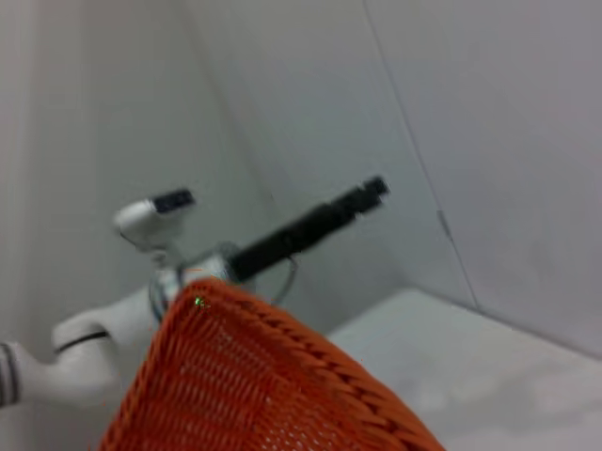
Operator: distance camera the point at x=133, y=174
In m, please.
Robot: approximately 1.326 m
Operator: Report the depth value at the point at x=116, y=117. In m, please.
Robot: approximately 1.299 m
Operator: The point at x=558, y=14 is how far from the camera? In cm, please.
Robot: approximately 45.2 cm
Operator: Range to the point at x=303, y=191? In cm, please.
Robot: approximately 118.9 cm
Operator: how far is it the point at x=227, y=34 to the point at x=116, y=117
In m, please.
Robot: approximately 0.337 m
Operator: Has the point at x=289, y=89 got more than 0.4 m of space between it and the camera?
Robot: yes
